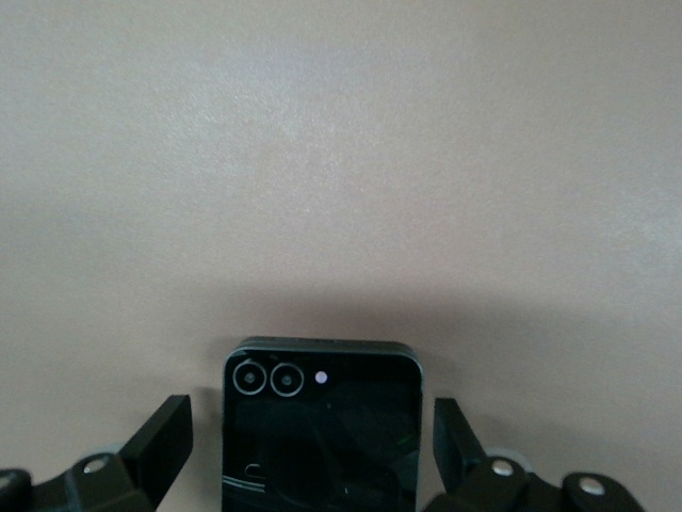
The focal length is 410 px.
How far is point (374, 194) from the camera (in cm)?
15.5
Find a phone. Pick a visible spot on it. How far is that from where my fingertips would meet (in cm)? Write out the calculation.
Where the fingertips would meet: pixel (316, 408), depth ≈ 16.4 cm
Phone: pixel (323, 415), depth ≈ 13.8 cm
Forward = object depth - fingertip depth = 13.8 - 16.4 = -2.6 cm
Right of the fingertips ≈ 0.4 cm
Down from the fingertips ≈ -0.7 cm
Straight-line distance = √(forward² + right² + down²) = √((-2.6)² + 0.4² + (-0.7)²) = 2.7 cm
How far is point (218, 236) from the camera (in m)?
0.16
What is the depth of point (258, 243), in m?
0.16
